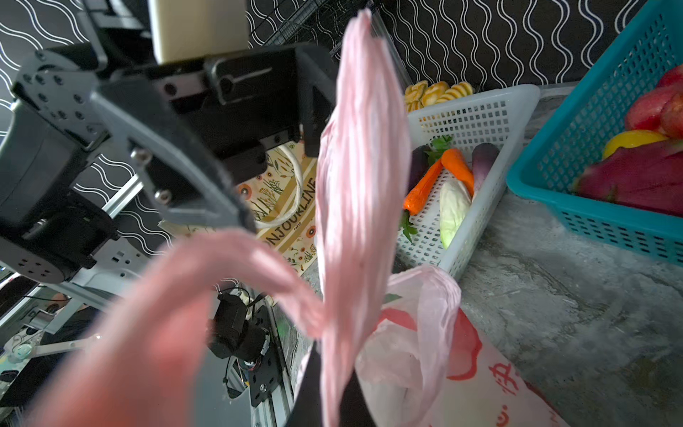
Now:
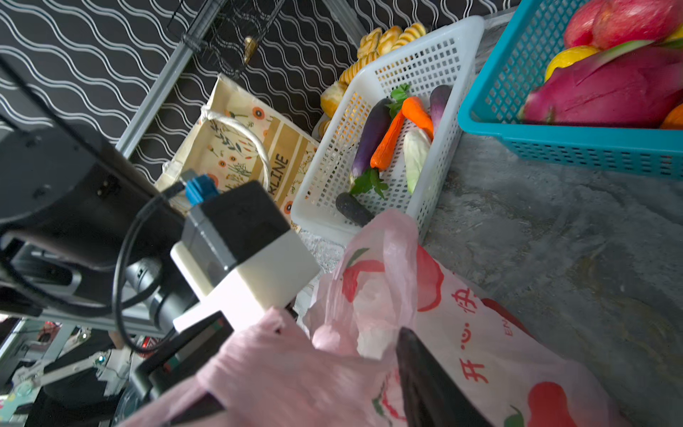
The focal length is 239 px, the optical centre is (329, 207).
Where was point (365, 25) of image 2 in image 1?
[412, 76]
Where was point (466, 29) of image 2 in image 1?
[520, 94]
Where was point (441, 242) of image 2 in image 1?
[470, 302]
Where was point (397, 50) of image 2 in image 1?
[443, 103]
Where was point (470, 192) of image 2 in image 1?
[508, 255]
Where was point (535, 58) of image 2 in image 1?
[592, 134]
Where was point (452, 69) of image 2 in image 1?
[499, 130]
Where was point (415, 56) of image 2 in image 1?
[463, 111]
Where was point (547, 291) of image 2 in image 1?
[595, 387]
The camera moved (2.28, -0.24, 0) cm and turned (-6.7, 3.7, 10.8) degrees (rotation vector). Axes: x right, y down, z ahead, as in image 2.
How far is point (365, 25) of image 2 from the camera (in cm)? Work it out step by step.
In image 1: (412, 76)
Lens distortion: small, but non-square pixels can throw off triangulation
Depth by eye ≈ 72.7 cm
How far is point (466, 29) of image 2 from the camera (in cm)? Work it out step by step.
In image 1: (520, 94)
Lens distortion: small, but non-square pixels can throw off triangulation
Depth by eye ≈ 34.3 cm
